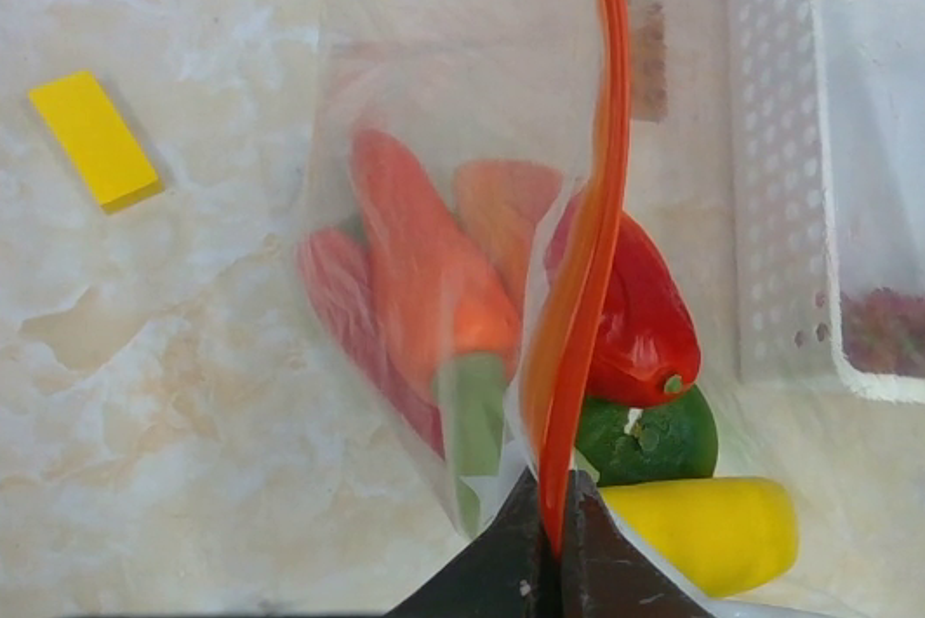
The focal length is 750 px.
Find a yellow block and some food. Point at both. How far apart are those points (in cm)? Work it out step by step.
Yellow block: at (86, 122), depth ≈ 28.9 cm
Food: at (659, 444), depth ≈ 25.4 cm
Difference across the image ≈ 25.0 cm
Depth difference = 28.9 − 25.4 = 3.5 cm
Total distance = √(difference across the image² + depth difference²) = √(25.0² + 3.5²) = 25.2 cm
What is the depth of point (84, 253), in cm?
29.4
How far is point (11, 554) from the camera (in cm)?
27.5
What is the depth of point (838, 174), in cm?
42.5
